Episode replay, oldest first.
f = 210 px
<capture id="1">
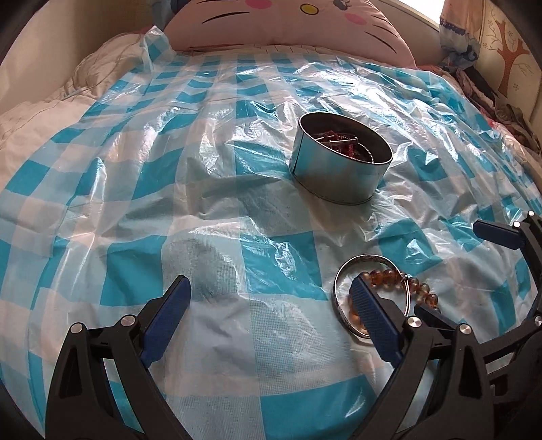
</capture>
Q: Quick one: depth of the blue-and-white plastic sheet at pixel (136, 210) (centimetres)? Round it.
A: 16 cm
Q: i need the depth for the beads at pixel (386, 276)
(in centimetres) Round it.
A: 13 cm
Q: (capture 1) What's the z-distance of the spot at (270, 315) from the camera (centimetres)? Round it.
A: 10 cm
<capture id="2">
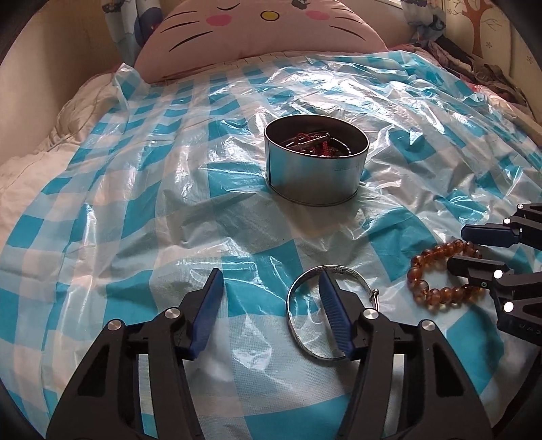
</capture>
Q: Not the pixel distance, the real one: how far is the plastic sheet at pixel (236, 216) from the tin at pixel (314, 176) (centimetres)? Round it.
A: 7 cm
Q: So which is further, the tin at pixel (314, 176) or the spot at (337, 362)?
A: the tin at pixel (314, 176)
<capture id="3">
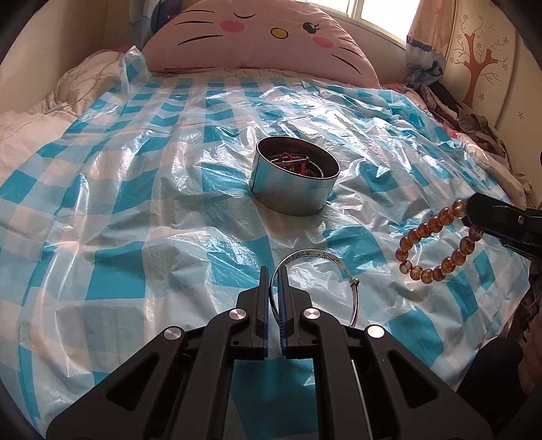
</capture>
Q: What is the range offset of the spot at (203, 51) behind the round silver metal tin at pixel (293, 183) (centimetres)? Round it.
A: 39 cm
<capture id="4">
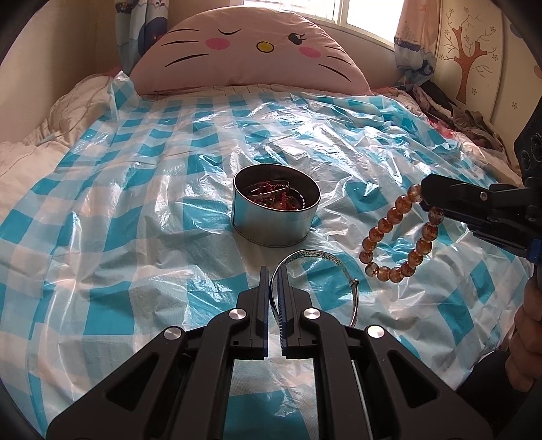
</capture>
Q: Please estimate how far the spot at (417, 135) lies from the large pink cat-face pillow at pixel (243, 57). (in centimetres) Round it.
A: 72 cm
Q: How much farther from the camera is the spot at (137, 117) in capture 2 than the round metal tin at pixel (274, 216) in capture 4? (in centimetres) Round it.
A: 21 cm
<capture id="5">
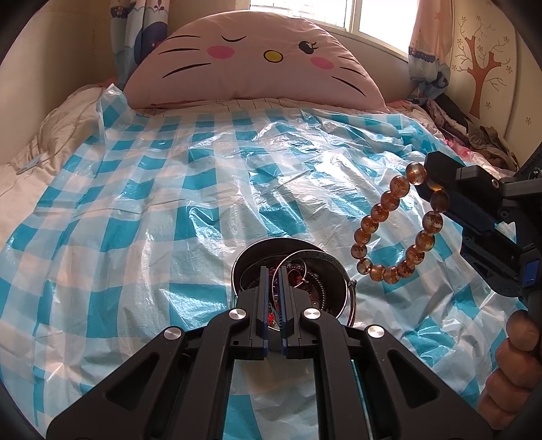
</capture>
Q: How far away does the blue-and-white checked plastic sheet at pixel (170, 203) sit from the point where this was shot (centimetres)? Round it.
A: 26 cm
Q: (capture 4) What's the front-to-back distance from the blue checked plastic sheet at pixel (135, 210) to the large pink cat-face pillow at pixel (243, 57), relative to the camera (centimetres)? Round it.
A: 43 cm
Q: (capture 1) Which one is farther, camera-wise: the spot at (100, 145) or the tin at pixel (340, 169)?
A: the spot at (100, 145)
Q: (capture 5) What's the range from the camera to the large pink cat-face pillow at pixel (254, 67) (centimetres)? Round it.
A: 62 cm
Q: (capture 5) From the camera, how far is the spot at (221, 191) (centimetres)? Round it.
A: 29 cm
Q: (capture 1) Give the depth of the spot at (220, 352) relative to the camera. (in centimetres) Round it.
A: 8 cm
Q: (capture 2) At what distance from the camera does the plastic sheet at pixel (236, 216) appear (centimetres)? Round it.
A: 17 cm
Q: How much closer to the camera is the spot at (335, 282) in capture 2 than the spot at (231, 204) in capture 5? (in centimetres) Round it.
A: 17 cm
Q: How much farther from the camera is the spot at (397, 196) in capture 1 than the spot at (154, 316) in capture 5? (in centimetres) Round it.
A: 5 cm
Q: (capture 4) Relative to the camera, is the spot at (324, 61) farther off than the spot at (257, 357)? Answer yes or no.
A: yes
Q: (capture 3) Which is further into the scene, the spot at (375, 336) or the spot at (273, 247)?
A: the spot at (273, 247)
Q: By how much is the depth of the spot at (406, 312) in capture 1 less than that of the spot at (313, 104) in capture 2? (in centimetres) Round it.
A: 18 cm
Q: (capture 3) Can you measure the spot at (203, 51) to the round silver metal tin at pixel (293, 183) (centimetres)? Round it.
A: 80 cm
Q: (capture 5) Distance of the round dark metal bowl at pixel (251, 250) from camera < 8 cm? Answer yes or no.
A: no
